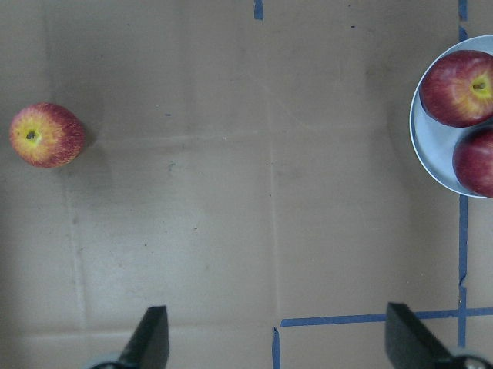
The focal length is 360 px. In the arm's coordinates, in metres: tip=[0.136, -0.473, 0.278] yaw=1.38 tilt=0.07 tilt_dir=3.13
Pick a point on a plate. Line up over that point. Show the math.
Plate: at (434, 138)
Spot straight below the gripper: (261, 221)
Error right in the image ≈ 0.203 m
Error up in the image ≈ 0.094 m
Image right, in the arm's axes = (cos(yaw), sin(yaw)) = (cos(1.38), sin(1.38)) = (0.190, 0.982)
Image up, in the arm's axes = (-sin(yaw), cos(yaw)) = (-0.982, 0.190)
Move = error right × image right + error up × image up = 0.203 × (0.190, 0.982) + 0.094 × (-0.982, 0.190) = (-0.054, 0.217) m
Target = tip + move = (0.136, -0.473) + (-0.054, 0.217) = (0.082, -0.256) m
Length of the move = √((-0.054)² + 0.217²) = 0.224 m
Lined up before the move (within 0.02 m)? 0.224 ≥ 0.02, so no
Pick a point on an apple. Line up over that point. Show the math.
Apple: at (47, 134)
Spot straight below the gripper: (261, 221)
Error right in the image ≈ -0.222 m
Error up in the image ≈ 0.107 m
Image right, in the arm's axes = (cos(yaw), sin(yaw)) = (cos(1.38), sin(1.38)) = (0.190, 0.982)
Image up, in the arm's axes = (-sin(yaw), cos(yaw)) = (-0.982, 0.190)
Move = error right × image right + error up × image up = -0.222 × (0.190, 0.982) + 0.107 × (-0.982, 0.190) = (-0.147, -0.198) m
Target = tip + move = (0.136, -0.473) + (-0.147, -0.198) = (-0.011, -0.671) m
Length of the move = √((-0.147)² + (-0.198)²) = 0.247 m
Lined up before the move (within 0.02 m)? 0.247 ≥ 0.02, so no
